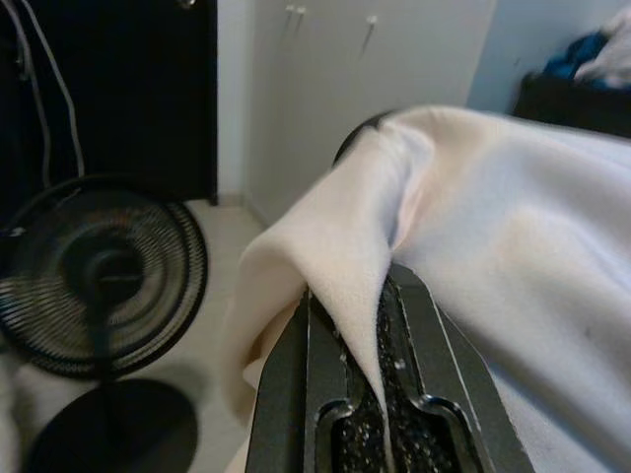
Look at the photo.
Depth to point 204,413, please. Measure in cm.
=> 96.7 cm
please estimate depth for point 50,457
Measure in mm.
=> 823 mm
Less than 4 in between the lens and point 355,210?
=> yes
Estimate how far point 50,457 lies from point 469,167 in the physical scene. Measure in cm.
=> 105.1 cm
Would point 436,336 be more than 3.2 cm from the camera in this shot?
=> yes
